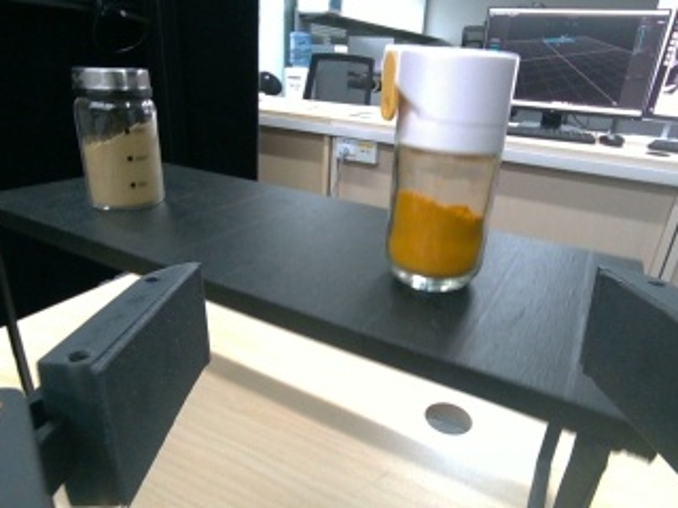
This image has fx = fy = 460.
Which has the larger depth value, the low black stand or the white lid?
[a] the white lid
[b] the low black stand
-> b
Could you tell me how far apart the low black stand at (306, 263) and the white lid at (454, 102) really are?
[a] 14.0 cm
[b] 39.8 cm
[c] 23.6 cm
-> a
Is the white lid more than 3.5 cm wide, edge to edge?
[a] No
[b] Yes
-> b
